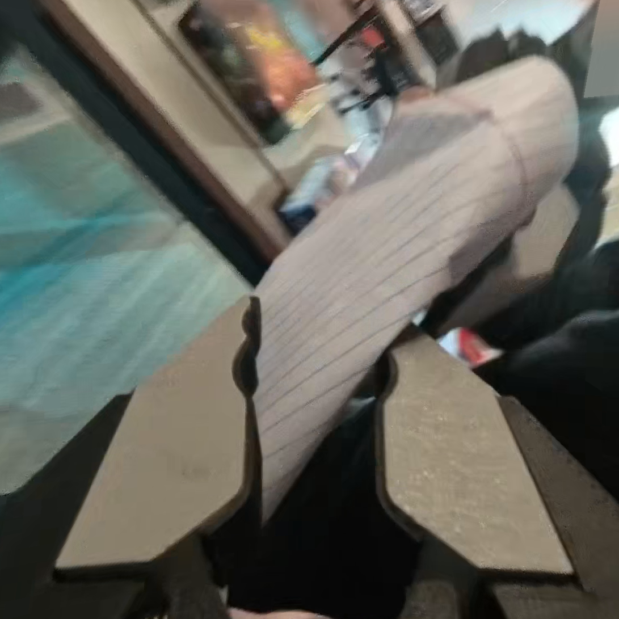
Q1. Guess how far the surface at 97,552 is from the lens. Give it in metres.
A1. 0.063 metres.

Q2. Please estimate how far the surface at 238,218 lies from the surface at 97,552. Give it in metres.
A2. 0.735 metres.

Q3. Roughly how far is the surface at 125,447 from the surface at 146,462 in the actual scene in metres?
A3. 0.006 metres.

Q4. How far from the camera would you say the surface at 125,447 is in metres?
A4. 0.080 metres.

